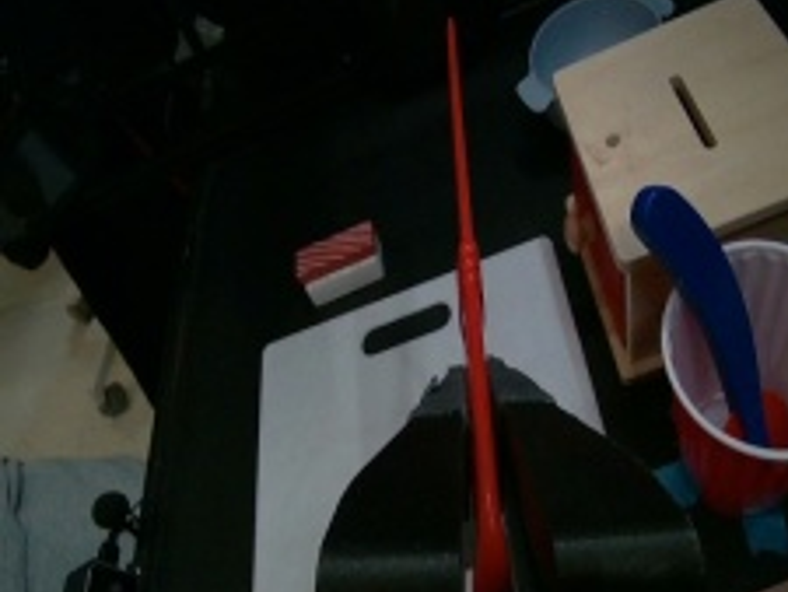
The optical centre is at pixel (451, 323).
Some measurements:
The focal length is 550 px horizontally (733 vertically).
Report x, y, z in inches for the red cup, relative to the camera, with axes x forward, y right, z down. (13.2, 7.5, 0.8)
